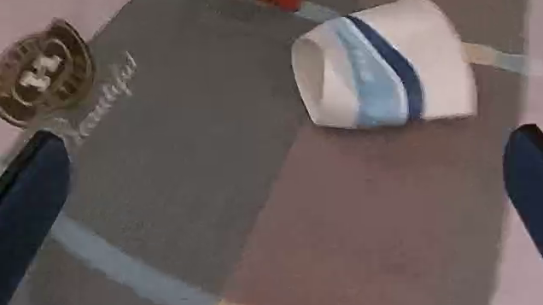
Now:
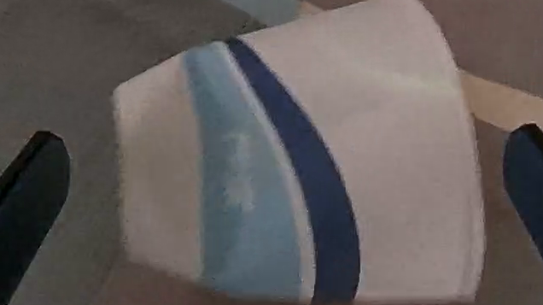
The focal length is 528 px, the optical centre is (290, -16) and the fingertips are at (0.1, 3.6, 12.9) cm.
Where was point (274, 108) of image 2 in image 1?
[373, 41]
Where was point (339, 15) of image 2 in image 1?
[381, 8]
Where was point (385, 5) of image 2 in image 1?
[406, 1]
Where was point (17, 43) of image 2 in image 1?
[191, 52]
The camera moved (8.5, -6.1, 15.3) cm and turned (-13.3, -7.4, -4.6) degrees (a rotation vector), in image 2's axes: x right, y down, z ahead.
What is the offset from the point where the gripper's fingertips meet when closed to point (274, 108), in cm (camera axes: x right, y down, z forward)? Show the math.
Same point in image 1: (373, 41)
Lens distortion: small
Without the rotation = (373, 41) rotated by (13.3, 7.4, 4.6) degrees = (445, -73)
Disparity in y = -73 - 108 = -181 px
Pixels from centre = -73 - (-16) = -57 px
Depth = (focal length · move down - pixels from centre · move ahead) / disparity = (528 · (-6.1) - (-57) · 15.3) / (-181) = (-3220.8 - (-872.1)) / (-181) = -2348.7 / (-181) = 13.0 cm
Right of the camera = (x - centre x) · depth / focal length = (274 - 290) · 13.0 / 528 = -0.4 cm
Down from the camera = (y - centre y) · depth / focal length = (108 - (-16)) · 13.0 / 528 = 3.1 cm
From the fingertips = (right, down, depth) - fingertips = (-0.4, 3.1, 13.0) - (0.1, 3.6, 12.9) = (-0.5, -0.5, 0.1) cm
Would the fingertips close on that exact spot? yes
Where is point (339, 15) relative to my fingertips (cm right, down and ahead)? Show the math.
Same point in image 1: (381, 8)
Lens distortion: small
Without the rotation = (381, 8) rotated by (13.3, 7.4, 4.6) degrees = (458, -106)
Disparity in y = -106 - 15 = -121 px
Pixels from centre = -106 - (-16) = -90 px
Depth = (focal length · move down - pixels from centre · move ahead) / disparity = (528 · (-6.1) - (-90) · 15.3) / (-121) = (-3220.8 - (-1377)) / (-121) = -1843.8 / (-121) = 15.2 cm
Right of the camera = (x - centre x) · depth / focal length = (339 - 290) · 15.2 / 528 = 1.4 cm
Down from the camera = (y - centre y) · depth / focal length = (15 - (-16)) · 15.2 / 528 = 0.9 cm
From the fingertips = (right, down, depth) - fingertips = (1.4, 0.9, 15.2) - (0.1, 3.6, 12.9) = (1.3, -2.7, 2.3) cm
Would the fingertips close on that exact spot? no
